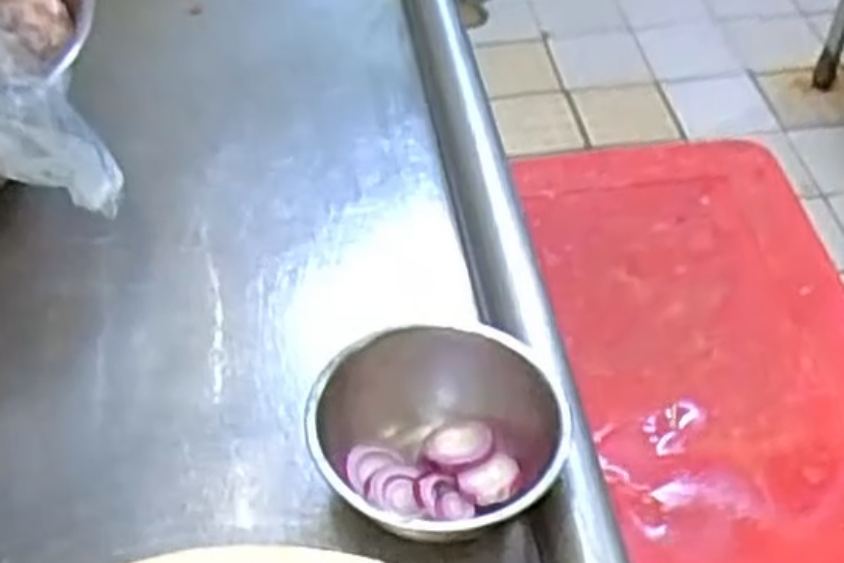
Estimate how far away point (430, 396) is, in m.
0.602
